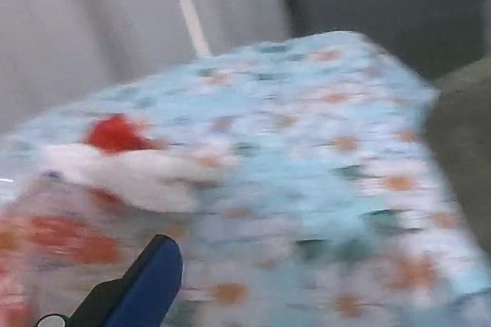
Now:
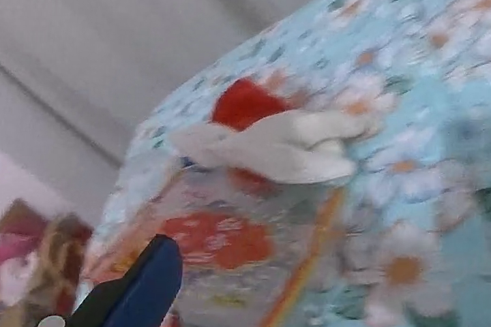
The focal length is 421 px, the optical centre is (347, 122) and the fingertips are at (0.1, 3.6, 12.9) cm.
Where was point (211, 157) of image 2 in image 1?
[79, 173]
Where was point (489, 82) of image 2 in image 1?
[322, 160]
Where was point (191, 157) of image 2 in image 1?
[58, 170]
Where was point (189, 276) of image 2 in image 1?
[49, 263]
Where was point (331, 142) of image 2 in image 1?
[184, 182]
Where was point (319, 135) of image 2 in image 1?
[176, 174]
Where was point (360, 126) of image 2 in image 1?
[209, 175]
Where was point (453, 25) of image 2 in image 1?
[302, 111]
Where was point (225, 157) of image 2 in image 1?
[91, 176]
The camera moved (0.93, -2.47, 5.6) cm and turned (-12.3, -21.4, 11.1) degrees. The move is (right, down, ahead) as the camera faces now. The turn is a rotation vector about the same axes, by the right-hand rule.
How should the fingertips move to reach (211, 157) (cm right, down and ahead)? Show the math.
In image 1: (79, 173)
Lens distortion: too large to triangulate
Depth ≈ 31.0 cm
Right of the camera ≈ -10.4 cm
Down from the camera ≈ 2.7 cm
Offset = (right, down, depth) - fingertips = (-10.4, 2.7, 31.0) - (0.1, 3.6, 12.9) = (-10.5, -0.9, 18.1) cm
Between the fingers? no
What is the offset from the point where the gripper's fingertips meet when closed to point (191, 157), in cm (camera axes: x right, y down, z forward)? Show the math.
In image 1: (58, 170)
Lens distortion: too large to triangulate
Depth ≈ 32.1 cm
Right of the camera ≈ -12.5 cm
Down from the camera ≈ 2.8 cm
Offset = (right, down, depth) - fingertips = (-12.5, 2.8, 32.1) - (0.1, 3.6, 12.9) = (-12.6, -0.8, 19.2) cm
Between the fingers? no
